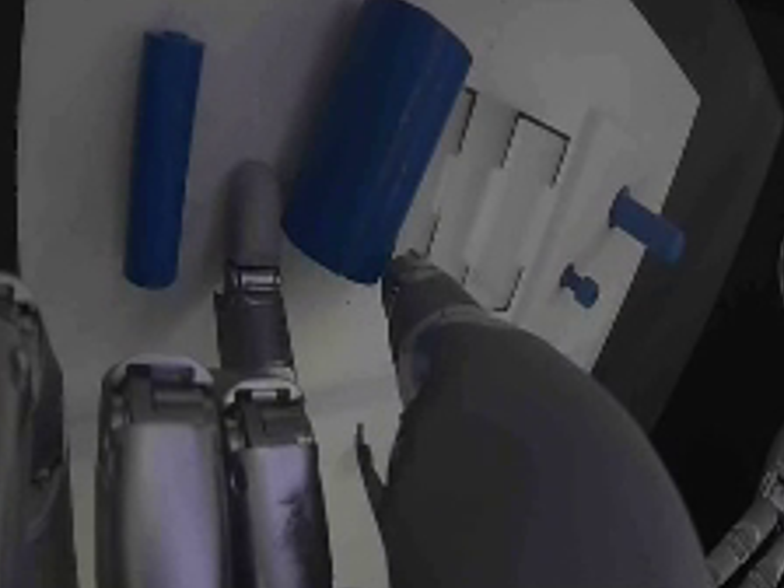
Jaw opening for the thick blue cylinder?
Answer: 3.2 cm.
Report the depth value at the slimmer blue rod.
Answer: 10.3 cm.
